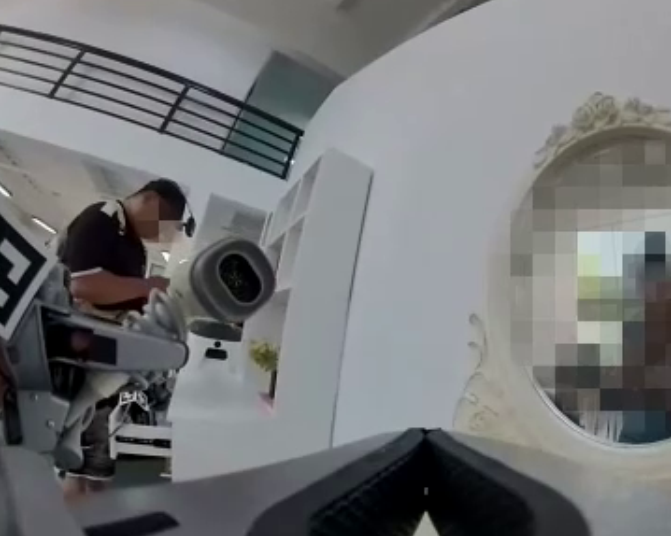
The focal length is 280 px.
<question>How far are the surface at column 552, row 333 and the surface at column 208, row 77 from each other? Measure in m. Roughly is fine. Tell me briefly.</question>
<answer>Best guess: 4.7 m.</answer>
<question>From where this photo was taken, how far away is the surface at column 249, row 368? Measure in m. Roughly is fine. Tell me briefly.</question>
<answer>Estimated at 1.5 m.</answer>
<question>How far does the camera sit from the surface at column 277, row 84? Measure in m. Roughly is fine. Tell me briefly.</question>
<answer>Approximately 4.2 m.</answer>
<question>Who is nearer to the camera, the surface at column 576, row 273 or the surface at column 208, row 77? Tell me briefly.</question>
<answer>That's the surface at column 576, row 273.</answer>
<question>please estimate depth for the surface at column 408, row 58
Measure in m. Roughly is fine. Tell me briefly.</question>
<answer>Estimated at 1.5 m.</answer>
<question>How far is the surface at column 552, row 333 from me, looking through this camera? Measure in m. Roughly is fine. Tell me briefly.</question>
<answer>The camera is 0.4 m from the surface at column 552, row 333.</answer>
